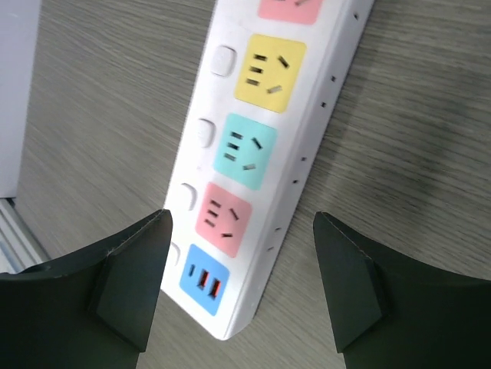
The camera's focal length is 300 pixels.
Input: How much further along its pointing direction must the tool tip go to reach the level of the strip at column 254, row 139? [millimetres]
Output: 37
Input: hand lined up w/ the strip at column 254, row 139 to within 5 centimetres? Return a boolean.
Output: True
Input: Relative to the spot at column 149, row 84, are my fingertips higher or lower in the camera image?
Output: Lower
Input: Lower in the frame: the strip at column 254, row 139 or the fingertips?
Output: The fingertips
